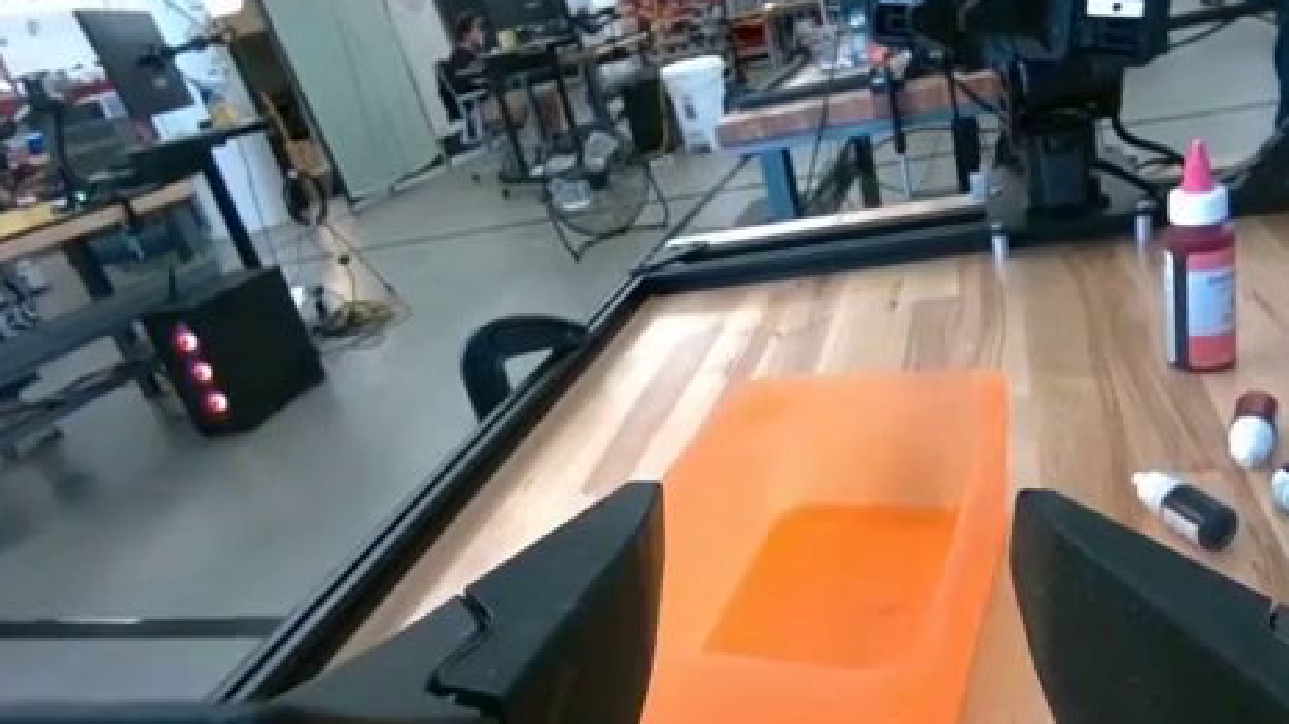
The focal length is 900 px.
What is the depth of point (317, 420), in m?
3.11
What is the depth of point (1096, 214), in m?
0.69
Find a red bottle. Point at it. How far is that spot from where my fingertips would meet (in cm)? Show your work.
Where the fingertips would meet: pixel (857, 534), depth ≈ 11.0 cm
Red bottle: pixel (1201, 234), depth ≈ 45.2 cm
Forward = object depth − fingertip depth = 45.2 − 11.0 = 34.2 cm
Right of the fingertips ≈ 20.6 cm
Down from the fingertips ≈ -9.1 cm
Distance = √(forward² + right² + down²) = √(34.2² + 20.6² + (-9.1)²) = 40.9 cm
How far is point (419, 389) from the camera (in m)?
3.16
